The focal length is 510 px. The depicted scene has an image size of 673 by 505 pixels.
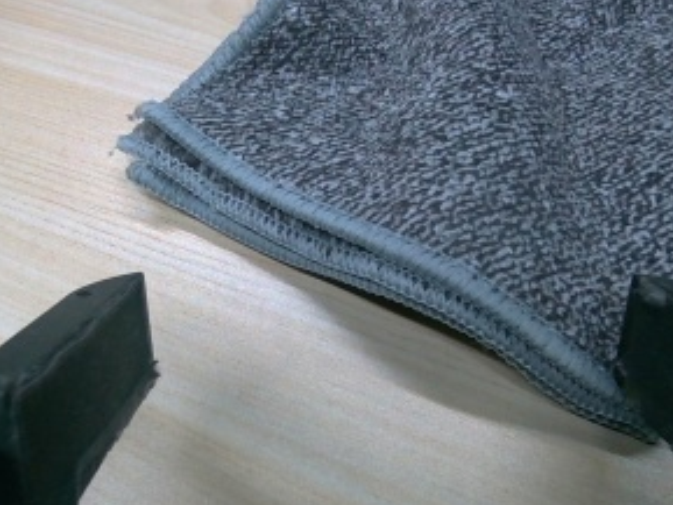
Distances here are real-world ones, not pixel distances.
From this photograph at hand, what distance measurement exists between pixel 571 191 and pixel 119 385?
0.292 ft

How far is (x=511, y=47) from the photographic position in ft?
0.41

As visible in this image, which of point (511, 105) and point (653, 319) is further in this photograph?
point (511, 105)

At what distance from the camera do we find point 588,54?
136 millimetres

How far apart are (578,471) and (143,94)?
0.530 feet

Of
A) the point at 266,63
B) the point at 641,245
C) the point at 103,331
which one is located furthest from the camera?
the point at 266,63

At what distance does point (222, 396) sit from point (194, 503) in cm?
2.2

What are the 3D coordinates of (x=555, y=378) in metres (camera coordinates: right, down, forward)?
(0.040, 0.023, 0.092)

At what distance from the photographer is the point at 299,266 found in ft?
0.40

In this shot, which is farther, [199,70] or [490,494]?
[199,70]

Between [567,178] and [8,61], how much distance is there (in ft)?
0.62

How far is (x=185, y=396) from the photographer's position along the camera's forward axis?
110mm

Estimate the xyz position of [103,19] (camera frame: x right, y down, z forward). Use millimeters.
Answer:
(-88, -88, 191)

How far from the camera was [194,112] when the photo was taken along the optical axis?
0.443 ft

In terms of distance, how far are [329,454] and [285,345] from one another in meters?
0.03

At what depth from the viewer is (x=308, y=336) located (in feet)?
0.39

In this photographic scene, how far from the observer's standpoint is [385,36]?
14.5 centimetres

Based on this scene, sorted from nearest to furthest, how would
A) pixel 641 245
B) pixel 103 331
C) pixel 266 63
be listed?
pixel 103 331
pixel 641 245
pixel 266 63

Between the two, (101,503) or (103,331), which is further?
(101,503)

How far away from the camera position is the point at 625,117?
0.378 feet

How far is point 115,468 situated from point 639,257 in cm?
11.2

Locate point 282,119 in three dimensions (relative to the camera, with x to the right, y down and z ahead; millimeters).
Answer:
(-14, -35, 133)

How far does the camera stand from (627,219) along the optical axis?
9.9cm
